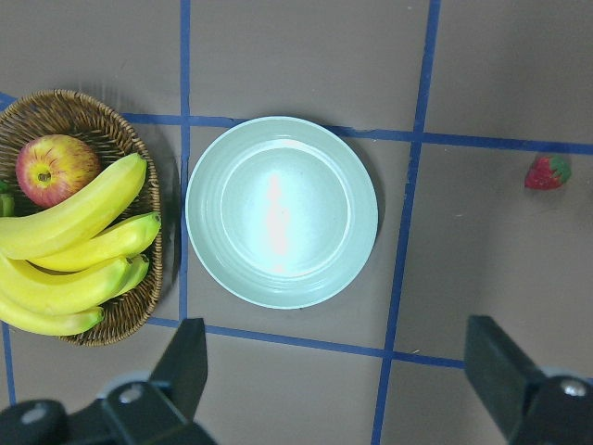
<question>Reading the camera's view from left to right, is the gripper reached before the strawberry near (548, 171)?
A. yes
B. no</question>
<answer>A. yes</answer>
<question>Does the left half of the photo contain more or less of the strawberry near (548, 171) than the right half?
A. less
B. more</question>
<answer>A. less</answer>
